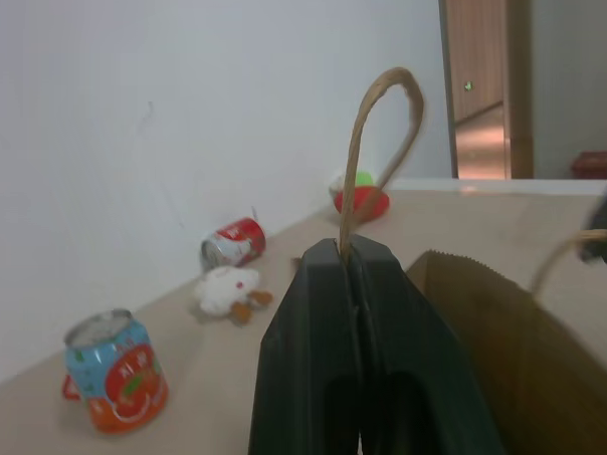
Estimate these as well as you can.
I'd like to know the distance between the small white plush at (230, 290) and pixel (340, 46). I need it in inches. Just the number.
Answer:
24.6
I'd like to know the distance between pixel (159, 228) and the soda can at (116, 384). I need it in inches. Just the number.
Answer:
11.6
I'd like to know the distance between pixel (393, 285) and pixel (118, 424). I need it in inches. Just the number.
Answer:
14.0
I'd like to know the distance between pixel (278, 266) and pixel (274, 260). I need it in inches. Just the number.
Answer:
1.1
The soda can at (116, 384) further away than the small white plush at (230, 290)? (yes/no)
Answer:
no
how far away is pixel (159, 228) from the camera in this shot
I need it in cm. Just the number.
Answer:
59.1
